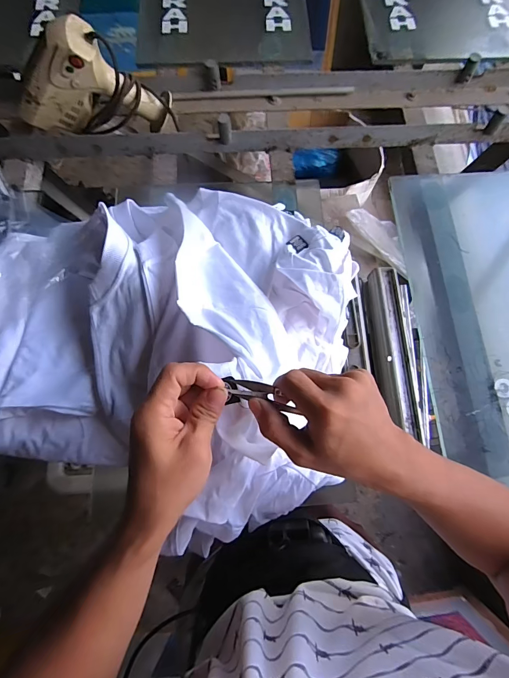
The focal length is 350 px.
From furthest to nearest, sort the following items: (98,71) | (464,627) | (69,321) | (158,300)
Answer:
(464,627)
(98,71)
(69,321)
(158,300)

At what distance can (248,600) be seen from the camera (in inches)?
15.11

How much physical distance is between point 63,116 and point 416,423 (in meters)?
1.140

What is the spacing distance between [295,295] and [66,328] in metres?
0.337

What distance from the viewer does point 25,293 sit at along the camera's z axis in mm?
546

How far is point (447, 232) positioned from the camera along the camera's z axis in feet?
2.153

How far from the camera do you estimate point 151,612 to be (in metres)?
1.267

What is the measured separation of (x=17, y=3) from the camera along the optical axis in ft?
3.189

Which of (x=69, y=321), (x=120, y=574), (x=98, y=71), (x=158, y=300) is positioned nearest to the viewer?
(x=120, y=574)

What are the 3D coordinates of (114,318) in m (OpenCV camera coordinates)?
(-0.187, -0.025, 0.490)

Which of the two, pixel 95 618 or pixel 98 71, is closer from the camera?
pixel 95 618

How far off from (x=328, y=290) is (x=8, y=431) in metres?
0.468

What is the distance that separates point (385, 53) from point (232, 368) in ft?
2.981

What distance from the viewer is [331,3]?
64.58 inches

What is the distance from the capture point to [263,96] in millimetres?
794

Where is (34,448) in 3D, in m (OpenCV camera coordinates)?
(-0.299, 0.153, 0.492)

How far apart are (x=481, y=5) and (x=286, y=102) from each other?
59.4 cm

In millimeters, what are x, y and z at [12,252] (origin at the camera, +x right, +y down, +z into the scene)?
(-371, -131, 572)

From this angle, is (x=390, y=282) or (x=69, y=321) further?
(x=390, y=282)

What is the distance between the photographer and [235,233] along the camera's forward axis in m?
0.532

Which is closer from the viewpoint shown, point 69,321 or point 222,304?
point 222,304

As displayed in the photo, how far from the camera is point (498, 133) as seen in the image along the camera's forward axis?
716 millimetres

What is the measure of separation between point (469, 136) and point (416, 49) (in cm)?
28.7
